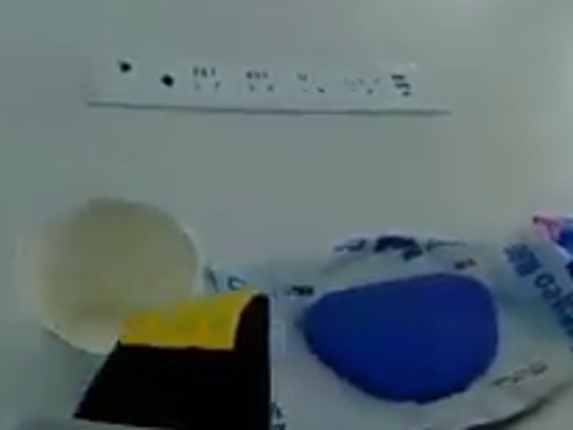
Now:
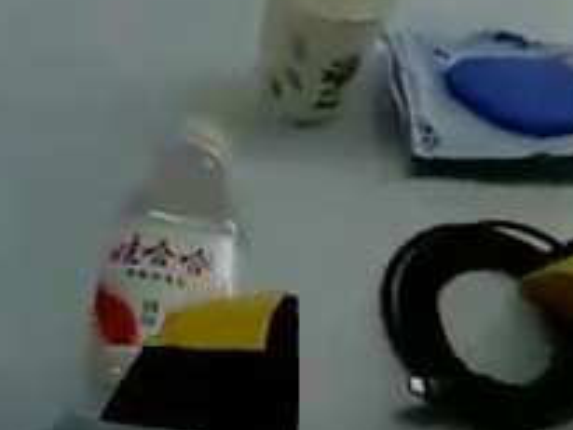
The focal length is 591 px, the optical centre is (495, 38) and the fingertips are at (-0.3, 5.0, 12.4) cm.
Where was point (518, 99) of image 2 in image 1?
[396, 350]
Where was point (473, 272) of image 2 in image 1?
out of view
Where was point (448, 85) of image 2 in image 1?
[307, 337]
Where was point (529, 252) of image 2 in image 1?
out of view
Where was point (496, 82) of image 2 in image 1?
[368, 328]
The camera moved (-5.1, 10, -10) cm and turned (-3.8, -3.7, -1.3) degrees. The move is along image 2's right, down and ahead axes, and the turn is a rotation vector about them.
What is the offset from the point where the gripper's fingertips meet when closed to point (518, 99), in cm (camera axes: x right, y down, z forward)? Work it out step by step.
Match in image 1: (396, 350)
Lens distortion: too large to triangulate
Depth: about 37.7 cm
Right of the camera = (x - centre x) * depth / focal length = (518 - 495) * 37.7 / 591 = 1.5 cm
Down from the camera = (y - centre y) * depth / focal length = (99 - 38) * 37.7 / 591 = 3.9 cm
Offset = (right, down, depth) - fingertips = (1.5, 3.9, 37.7) - (-0.3, 5.0, 12.4) = (1.8, -1.1, 25.3) cm
Would the fingertips close on that exact spot? no
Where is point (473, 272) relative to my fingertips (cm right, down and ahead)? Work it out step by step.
Match in image 1: out of view, so can't triangulate
Depth: about 27.6 cm
Right of the camera: about -1.1 cm
Down from the camera: about 11.6 cm
Offset = (right, down, depth) - fingertips = (-1.1, 11.6, 27.6) - (-0.3, 5.0, 12.4) = (-0.8, 6.6, 15.2) cm
Would the fingertips close on that exact spot? no
